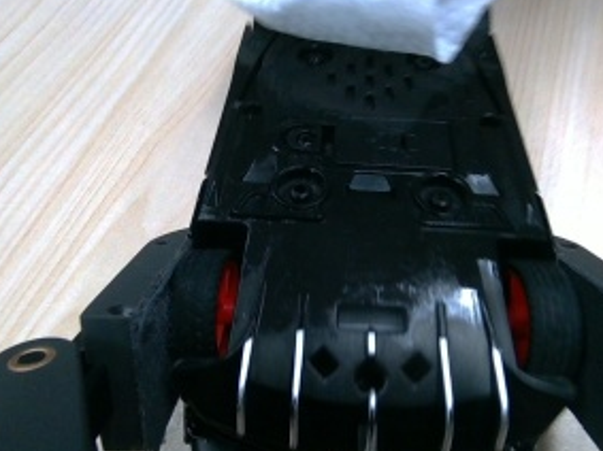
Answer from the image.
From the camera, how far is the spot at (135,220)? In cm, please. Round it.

14

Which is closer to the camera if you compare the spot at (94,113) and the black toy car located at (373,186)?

black toy car located at (373,186)

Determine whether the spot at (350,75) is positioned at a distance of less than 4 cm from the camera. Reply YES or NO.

NO.

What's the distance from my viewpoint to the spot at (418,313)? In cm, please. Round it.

7

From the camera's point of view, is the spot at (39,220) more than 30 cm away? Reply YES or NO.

NO.

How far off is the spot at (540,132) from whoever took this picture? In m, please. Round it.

0.13

